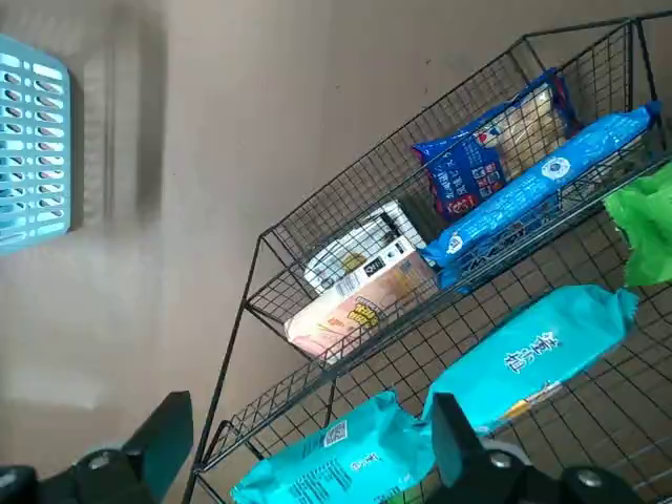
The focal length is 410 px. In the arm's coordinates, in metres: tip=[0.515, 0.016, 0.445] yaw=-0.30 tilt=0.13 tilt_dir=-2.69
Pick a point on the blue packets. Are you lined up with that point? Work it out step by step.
Blue packets: at (547, 183)
Where the gripper would land: (359, 236)
Offset right in the image ~ 0.172 m
Offset up in the image ~ 0.073 m
Image right, in the arm's axes = (cos(yaw), sin(yaw)) = (cos(-0.30), sin(-0.30)) = (0.955, -0.296)
Image up, in the arm's axes = (-sin(yaw), cos(yaw)) = (0.296, 0.955)
Move = offset right * image right + offset up * image up = 0.172 * (0.955, -0.296) + 0.073 * (0.296, 0.955) = (0.186, 0.019) m
Goal = tip + move = (0.515, 0.016) + (0.186, 0.019) = (0.701, 0.035) m
Distance to move = sqrt(0.186**2 + 0.019**2) = 0.187 m
Lined up (within 0.02 m)? 0.187 >= 0.02, so no
